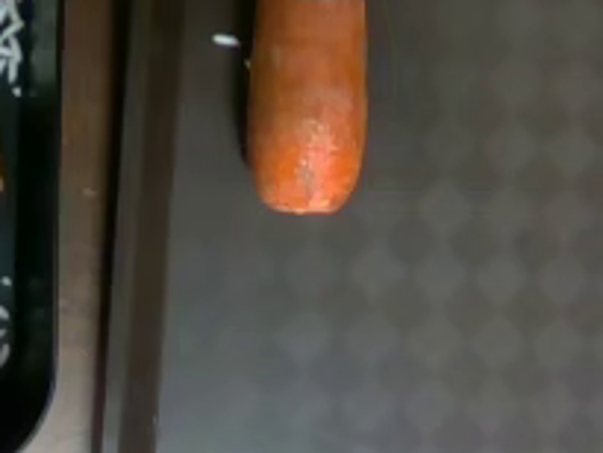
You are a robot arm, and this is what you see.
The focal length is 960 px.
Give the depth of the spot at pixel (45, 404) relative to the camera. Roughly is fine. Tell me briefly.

Approximately 23 cm.

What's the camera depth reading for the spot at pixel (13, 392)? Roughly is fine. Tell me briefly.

Looks like 23 cm.

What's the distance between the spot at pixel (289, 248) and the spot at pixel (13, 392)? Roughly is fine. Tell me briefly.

Looks like 8 cm.

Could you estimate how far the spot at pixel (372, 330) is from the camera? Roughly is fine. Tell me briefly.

Roughly 26 cm from the viewpoint.

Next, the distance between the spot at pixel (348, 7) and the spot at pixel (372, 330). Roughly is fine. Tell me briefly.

9 cm

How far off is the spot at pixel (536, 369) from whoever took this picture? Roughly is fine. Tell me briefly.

27 cm from the camera.

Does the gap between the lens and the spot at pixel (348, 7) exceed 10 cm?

Yes.

